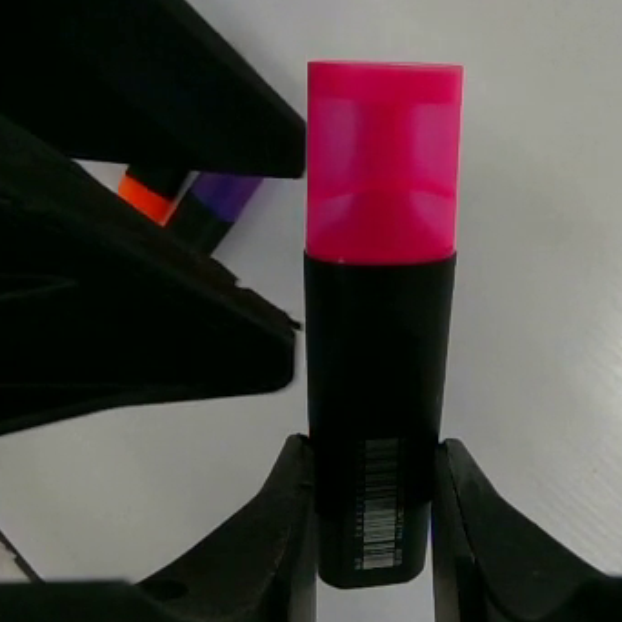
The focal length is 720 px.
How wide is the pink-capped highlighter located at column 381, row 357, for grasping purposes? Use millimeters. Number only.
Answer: 25
